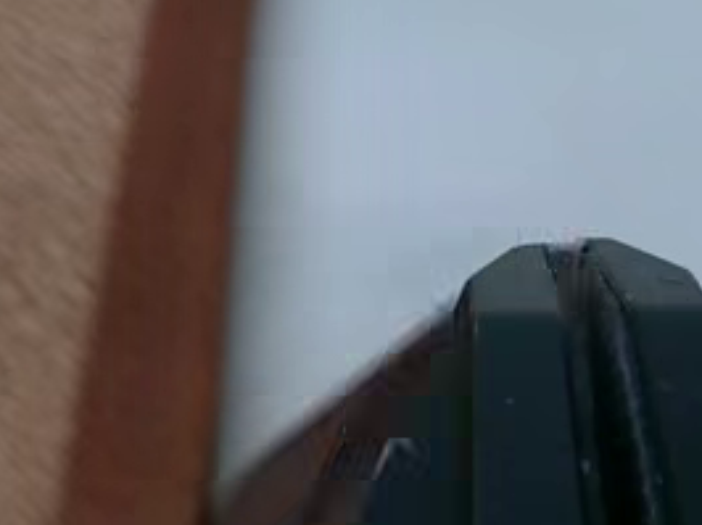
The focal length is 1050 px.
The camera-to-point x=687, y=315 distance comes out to seventy-two millimetres.
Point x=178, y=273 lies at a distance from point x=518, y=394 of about ninety-five millimetres.
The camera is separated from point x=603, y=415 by seventy-two millimetres.
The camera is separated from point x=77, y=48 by one hundred ninety millimetres.
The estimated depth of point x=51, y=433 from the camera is one hundred forty-eight millimetres.
